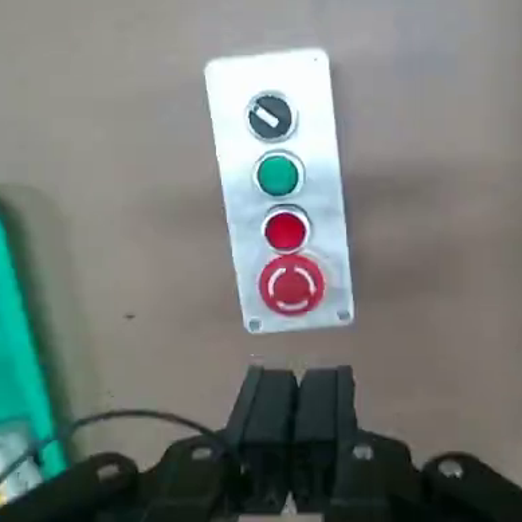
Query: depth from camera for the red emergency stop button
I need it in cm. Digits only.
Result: 30.7
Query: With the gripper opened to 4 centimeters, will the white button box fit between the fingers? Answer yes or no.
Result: No
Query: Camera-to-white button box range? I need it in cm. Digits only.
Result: 30.1
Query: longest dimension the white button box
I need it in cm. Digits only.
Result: 16.5
